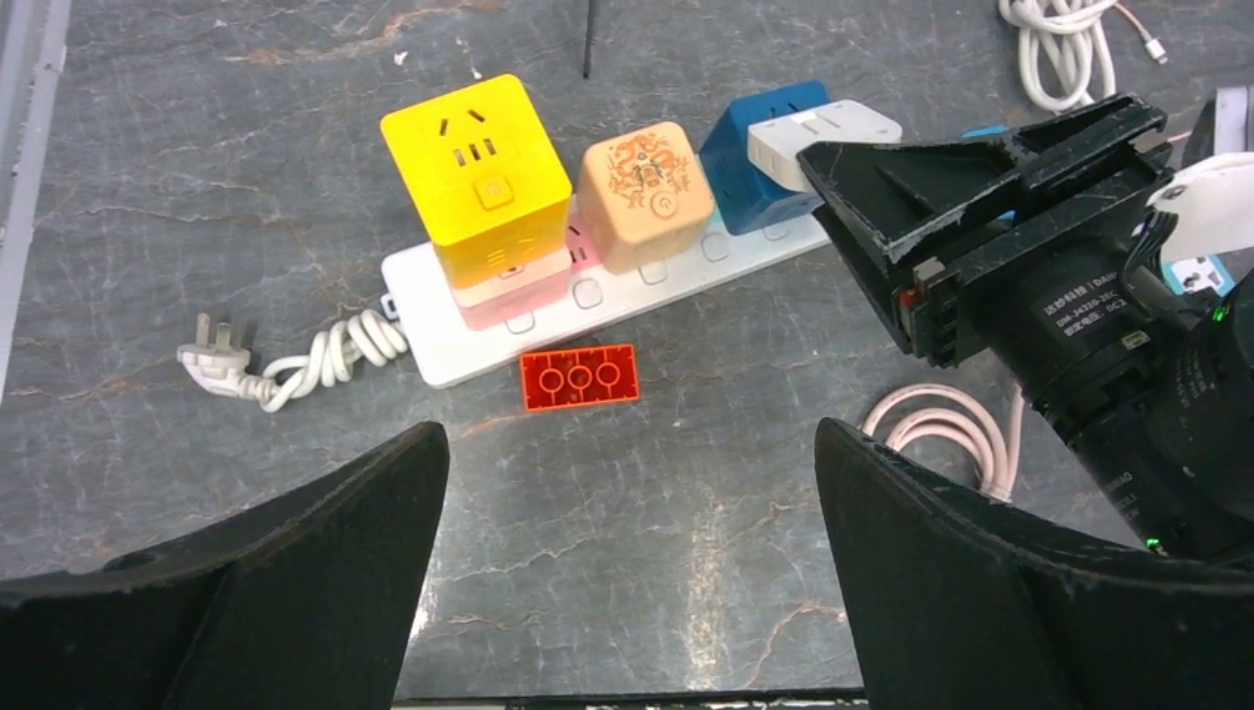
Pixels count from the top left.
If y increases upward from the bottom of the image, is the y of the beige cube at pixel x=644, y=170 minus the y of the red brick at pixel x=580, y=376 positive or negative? positive
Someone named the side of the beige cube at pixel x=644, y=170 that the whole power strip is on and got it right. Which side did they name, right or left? left
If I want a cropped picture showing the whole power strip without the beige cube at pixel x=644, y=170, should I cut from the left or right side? right
